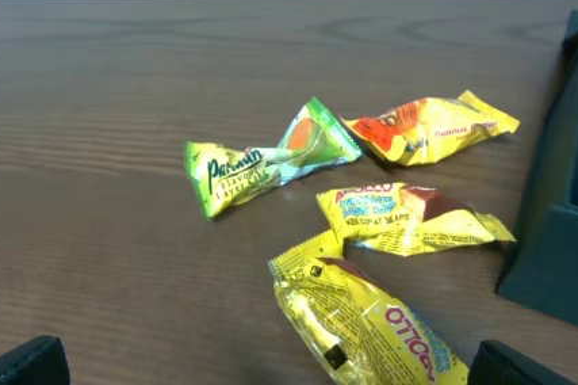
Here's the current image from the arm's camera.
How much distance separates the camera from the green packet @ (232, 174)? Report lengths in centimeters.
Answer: The green packet @ (232, 174) sits about 29.3 cm away.
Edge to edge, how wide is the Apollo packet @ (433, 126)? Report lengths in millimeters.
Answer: 46 mm or so.
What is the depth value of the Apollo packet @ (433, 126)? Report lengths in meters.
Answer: Looks like 0.312 m.
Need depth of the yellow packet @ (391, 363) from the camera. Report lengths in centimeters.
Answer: About 19.9 cm.
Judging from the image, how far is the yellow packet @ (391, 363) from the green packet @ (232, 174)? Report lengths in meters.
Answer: Looks like 0.154 m.
